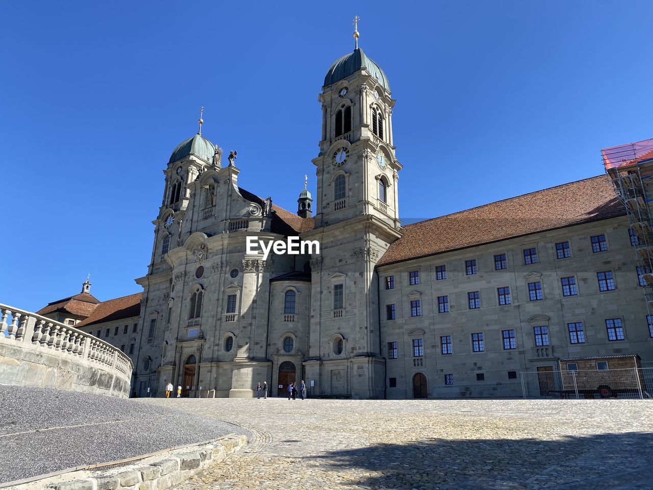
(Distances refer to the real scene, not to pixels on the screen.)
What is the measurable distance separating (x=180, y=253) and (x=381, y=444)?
4677cm

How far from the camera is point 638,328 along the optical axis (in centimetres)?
3117

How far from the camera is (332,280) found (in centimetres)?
4559

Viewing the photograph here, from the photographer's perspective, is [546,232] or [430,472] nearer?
[430,472]

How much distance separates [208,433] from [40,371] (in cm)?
556

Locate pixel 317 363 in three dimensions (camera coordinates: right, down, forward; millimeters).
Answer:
(-782, 10348, 43344)

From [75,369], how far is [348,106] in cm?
4224

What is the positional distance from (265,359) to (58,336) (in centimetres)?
3123

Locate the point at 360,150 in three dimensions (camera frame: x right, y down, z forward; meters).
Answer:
(3.38, -9.30, 48.62)

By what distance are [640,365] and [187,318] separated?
132 feet

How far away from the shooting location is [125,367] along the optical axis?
25.7 metres

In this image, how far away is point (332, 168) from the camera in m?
50.8

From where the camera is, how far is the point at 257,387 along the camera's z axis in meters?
43.7

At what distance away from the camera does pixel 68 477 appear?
746cm

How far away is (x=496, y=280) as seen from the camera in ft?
124

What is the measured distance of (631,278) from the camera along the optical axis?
106 feet

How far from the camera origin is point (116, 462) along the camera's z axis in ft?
27.3

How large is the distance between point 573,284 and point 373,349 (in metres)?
16.1

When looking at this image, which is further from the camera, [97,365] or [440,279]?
[440,279]

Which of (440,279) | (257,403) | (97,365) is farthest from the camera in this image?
(440,279)

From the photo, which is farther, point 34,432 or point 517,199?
point 517,199

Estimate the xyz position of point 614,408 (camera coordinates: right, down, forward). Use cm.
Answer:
(1126, 639, 1934)

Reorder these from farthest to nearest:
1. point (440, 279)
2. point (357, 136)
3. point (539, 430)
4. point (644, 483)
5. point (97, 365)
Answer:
1. point (357, 136)
2. point (440, 279)
3. point (97, 365)
4. point (539, 430)
5. point (644, 483)
